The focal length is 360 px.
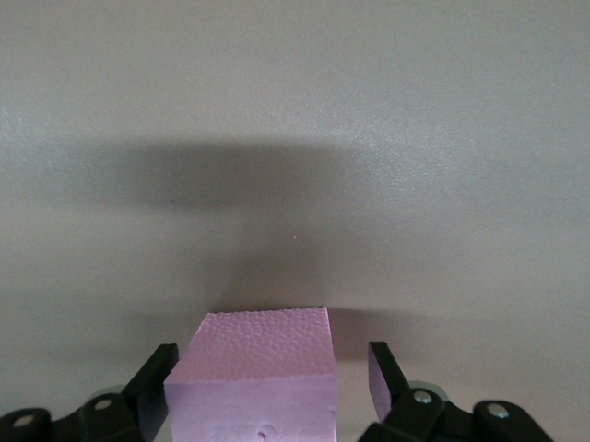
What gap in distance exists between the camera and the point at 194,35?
155 millimetres

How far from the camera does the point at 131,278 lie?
0.573 ft

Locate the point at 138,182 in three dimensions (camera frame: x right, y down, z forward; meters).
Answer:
(-0.074, -0.019, 0.167)

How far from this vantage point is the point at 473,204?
0.541 feet

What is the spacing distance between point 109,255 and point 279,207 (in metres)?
0.09

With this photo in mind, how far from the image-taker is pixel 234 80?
0.519 ft

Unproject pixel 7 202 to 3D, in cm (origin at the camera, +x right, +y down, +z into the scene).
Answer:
(-13.9, -1.0, 17.0)

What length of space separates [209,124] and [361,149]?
0.07 metres

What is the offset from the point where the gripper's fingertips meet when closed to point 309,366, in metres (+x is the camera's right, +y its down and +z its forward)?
(0.015, -0.008, -0.038)

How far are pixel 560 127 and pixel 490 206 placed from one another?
0.04 meters

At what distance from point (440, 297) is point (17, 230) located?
0.21 m

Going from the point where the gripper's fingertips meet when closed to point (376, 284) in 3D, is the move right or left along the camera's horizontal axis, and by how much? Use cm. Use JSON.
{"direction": "right", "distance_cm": 4.9}

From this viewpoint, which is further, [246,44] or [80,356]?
[80,356]

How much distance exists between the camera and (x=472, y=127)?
15.9 cm

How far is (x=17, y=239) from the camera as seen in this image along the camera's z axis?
6.79 inches

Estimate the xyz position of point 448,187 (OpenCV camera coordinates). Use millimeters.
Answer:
(70, -16, 164)

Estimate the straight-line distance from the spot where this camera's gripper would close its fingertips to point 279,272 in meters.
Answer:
0.04

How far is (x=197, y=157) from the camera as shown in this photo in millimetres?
164

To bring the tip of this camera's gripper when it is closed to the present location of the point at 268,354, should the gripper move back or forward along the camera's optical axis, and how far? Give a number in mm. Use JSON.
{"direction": "back", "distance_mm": 26}

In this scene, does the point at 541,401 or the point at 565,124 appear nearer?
the point at 565,124

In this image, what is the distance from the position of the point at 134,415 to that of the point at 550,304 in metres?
0.19

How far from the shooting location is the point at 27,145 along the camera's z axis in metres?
0.17

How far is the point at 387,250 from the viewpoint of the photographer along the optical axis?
17.0 cm

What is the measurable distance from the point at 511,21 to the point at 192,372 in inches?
7.57
